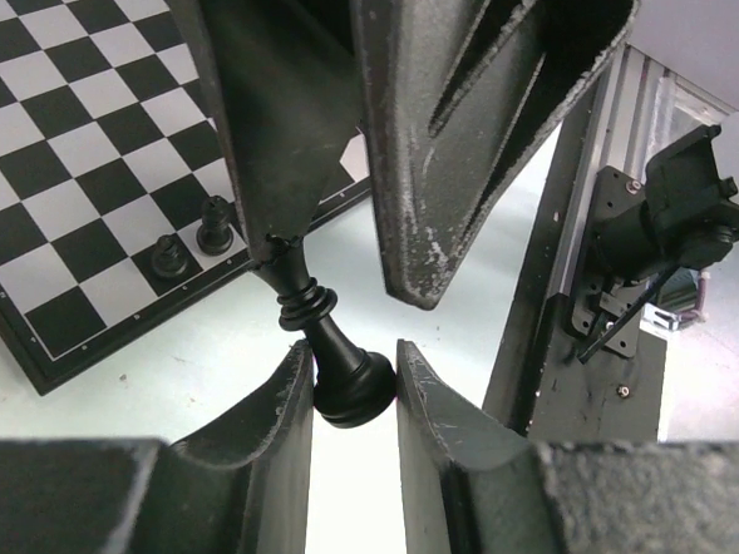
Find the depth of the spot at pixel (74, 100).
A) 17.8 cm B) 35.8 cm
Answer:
B) 35.8 cm
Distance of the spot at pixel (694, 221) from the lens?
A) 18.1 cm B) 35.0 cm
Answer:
B) 35.0 cm
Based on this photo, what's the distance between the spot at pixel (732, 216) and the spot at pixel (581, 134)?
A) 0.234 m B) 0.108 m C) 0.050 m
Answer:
A) 0.234 m
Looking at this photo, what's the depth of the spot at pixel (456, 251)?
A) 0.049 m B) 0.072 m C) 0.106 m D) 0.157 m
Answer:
C) 0.106 m
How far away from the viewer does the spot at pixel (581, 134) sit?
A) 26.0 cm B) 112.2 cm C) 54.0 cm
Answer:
C) 54.0 cm
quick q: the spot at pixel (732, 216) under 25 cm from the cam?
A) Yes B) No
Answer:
B) No
